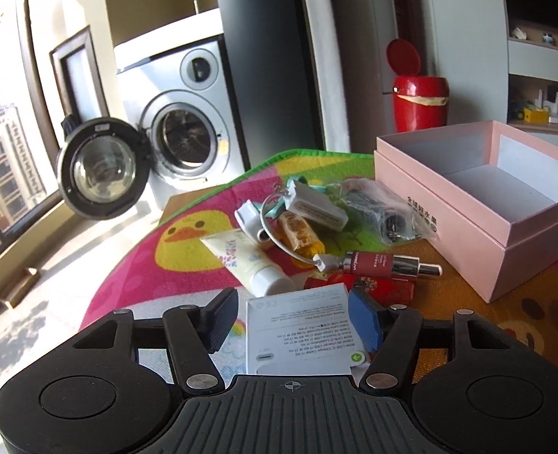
- depth of the spot at pixel (433,184): 0.226 metres.
- depth of the spot at pixel (436,316): 0.186 metres.
- depth of the spot at pixel (270,30): 1.013 metres.
- depth of the spot at pixel (225,152): 1.359 metres.
